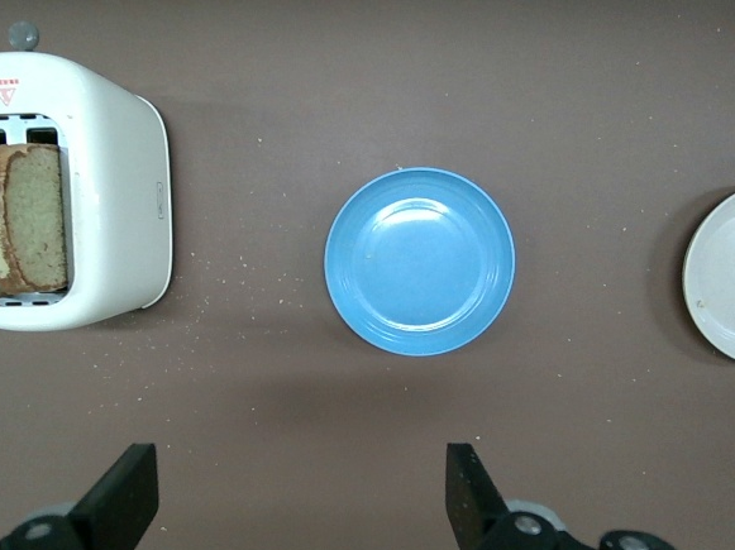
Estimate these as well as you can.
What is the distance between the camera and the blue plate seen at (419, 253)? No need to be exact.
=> 530mm
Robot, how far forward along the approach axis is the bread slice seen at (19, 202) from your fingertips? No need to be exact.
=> 169mm
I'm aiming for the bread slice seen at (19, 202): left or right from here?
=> left
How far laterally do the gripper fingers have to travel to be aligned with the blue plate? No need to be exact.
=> 101mm right
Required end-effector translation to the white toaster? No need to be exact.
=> 245mm left / 175mm up / 225mm forward
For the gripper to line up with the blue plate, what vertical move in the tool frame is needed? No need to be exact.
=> 46mm up
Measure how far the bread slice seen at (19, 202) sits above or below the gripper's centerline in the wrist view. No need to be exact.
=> 92mm up
